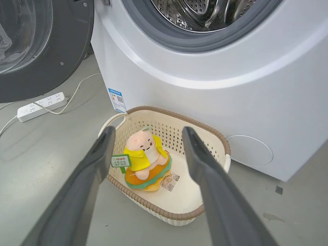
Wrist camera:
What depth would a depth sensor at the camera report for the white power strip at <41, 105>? Approximately 75.5 cm.
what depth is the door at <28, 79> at Approximately 38.1 cm.
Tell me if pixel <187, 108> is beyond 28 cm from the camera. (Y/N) Y.
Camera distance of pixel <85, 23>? Approximately 37.0 cm.
